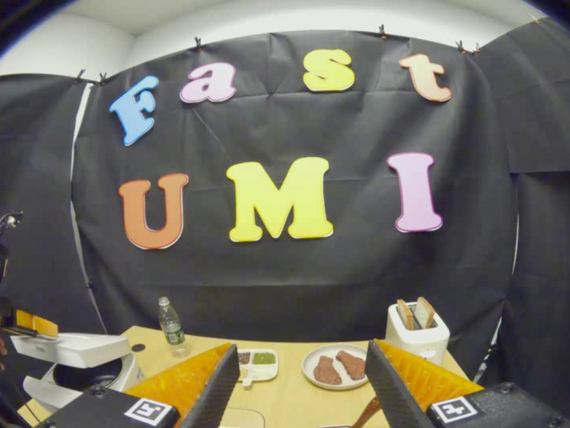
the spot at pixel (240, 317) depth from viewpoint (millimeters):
862
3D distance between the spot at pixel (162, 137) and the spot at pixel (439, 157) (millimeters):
1062
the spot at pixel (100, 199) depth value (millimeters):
854
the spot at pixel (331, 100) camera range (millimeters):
892
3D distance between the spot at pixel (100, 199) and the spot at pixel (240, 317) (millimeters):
786
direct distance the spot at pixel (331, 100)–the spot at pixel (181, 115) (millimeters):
594
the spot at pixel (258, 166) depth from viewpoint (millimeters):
904
